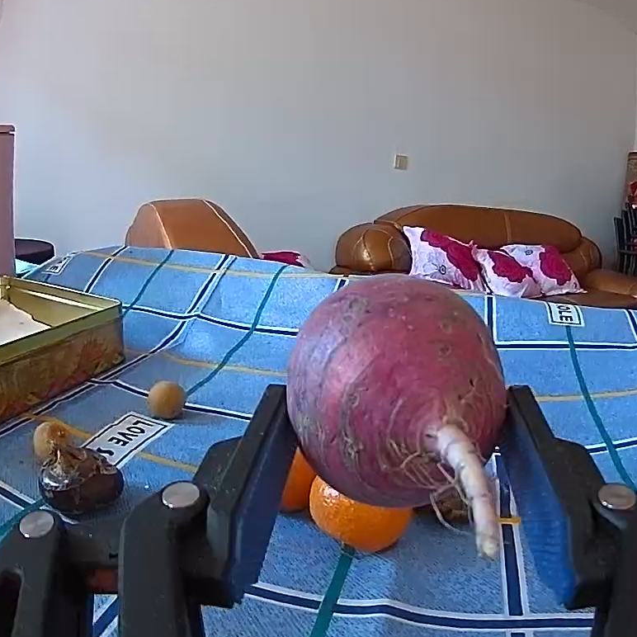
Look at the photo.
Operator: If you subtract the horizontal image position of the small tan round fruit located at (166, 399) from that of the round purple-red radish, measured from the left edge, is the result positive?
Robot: Yes.
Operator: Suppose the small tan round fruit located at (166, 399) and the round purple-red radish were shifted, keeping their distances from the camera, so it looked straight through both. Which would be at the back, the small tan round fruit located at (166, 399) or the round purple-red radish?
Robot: The small tan round fruit.
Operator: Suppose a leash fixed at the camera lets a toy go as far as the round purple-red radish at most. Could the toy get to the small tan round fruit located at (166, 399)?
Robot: No.
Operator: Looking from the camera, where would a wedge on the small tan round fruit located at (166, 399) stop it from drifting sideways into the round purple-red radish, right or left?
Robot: Right.
